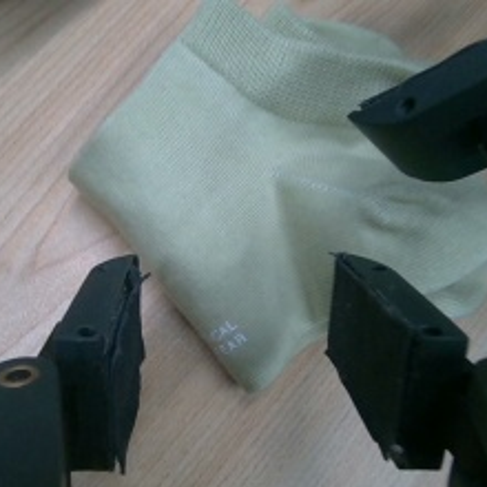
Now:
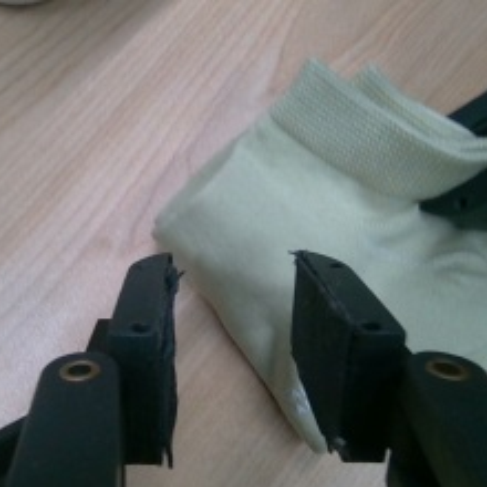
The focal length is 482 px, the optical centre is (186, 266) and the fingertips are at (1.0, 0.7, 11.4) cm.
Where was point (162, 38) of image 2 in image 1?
[81, 43]
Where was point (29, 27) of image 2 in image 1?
out of view
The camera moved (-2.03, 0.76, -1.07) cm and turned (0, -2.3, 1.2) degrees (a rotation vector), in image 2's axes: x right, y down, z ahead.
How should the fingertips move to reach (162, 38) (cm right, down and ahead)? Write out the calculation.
Match in image 1: (81, 43)
Lens distortion: small
Corrected for the turn = (81, 43) rotated by (0, 2.3, -1.2) degrees = (97, 47)
Shift in x = 97 - 162 = -65 px
Pixels from centre = 97 - 186 = -89 px
Depth = (focal length × move right - pixels from centre × move ahead) / shift = (482 × (-2.03) - (-89) × (-1.07)) / (-65) = (-978.46 - 95.23) / (-65) = -1073.69 / (-65) = 16.5 cm
Right of the camera = (x - centre x) × depth / focal length = (162 - 186) × 16.5 / 482 = -0.8 cm
Down from the camera = (y - centre y) × depth / focal length = (38 - 266) × 16.5 / 482 = -7.8 cm
Offset = (right, down, depth) - fingertips = (-0.8, -7.8, 16.5) - (1.0, 0.7, 11.4) = (-1.8, -8.5, 5.1) cm
Between the fingers? no
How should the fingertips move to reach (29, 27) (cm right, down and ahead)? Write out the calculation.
Match in image 1: out of view, so can't triangulate
Depth ≈ 16.2 cm
Right of the camera = (x - centre x) × depth / focal length = (29 - 186) × 16.2 / 482 = -5.3 cm
Down from the camera = (y - centre y) × depth / focal length = (27 - 266) × 16.2 / 482 = -8.0 cm
Offset = (right, down, depth) - fingertips = (-5.3, -8.0, 16.2) - (1.0, 0.7, 11.4) = (-6.3, -8.7, 4.8) cm
Between the fingers? no
